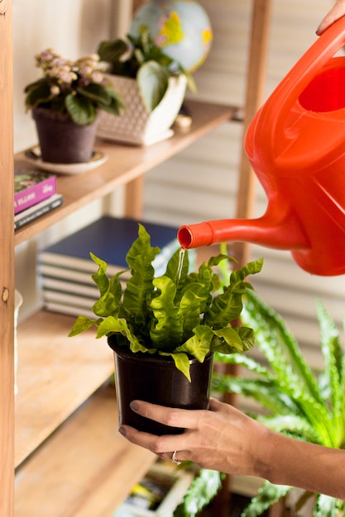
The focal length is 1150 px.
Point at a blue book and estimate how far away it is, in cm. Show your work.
Location: (108, 245)
Edge pixels: (39, 257), (176, 235)
Span in the image = √((176 − 39)² + (257 − 235)²) = 139 px
Physical span ≈ 26.3 cm
Distance from the camera = focal length × physical span / span in the image = 1150 × 26.3 / 139 = 217.6 cm
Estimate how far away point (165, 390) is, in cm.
153.7
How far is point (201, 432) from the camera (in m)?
1.575
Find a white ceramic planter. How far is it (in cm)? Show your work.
Location: (140, 115)
Edge pixels: (97, 133), (184, 93)
Span in the image = √((184 − 97)² + (133 − 93)²) = 96 px
Physical span ≈ 17.2 cm
Distance from the camera = focal length × physical span / span in the image = 1150 × 17.2 / 96 = 206.0 cm
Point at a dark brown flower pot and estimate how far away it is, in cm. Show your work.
Location: (157, 386)
Edge pixels: (115, 379), (208, 393)
Span in the image = √((208 − 115)² + (393 − 379)²) = 94 px
Physical span ≈ 12.6 cm
Distance from the camera = focal length × physical span / span in the image = 1150 × 12.6 / 94 = 154.1 cm
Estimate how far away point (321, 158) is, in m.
1.485
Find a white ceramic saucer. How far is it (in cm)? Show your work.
Location: (64, 167)
Edge pixels: (26, 158), (101, 164)
Span in the image = √((101 − 26)² + (164 − 158)²) = 75 px
Physical span ≈ 12.3 cm
Distance from the camera = focal length × physical span / span in the image = 1150 × 12.3 / 75 = 188.6 cm
